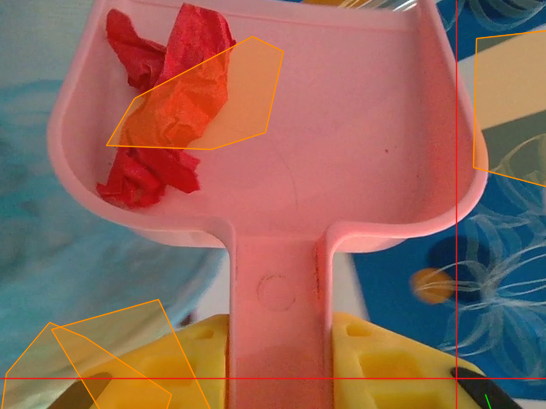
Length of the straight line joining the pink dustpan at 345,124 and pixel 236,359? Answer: about 0.11 metres
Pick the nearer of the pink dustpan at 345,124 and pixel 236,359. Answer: pixel 236,359
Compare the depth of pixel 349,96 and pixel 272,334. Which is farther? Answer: pixel 349,96
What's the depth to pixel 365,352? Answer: about 0.07 metres
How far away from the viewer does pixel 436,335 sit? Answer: about 0.59 metres
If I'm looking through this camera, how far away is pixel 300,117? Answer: about 0.15 metres
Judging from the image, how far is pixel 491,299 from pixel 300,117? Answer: about 0.55 metres
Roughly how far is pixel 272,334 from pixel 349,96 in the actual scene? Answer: about 0.11 metres
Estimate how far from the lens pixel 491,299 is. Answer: about 0.54 metres
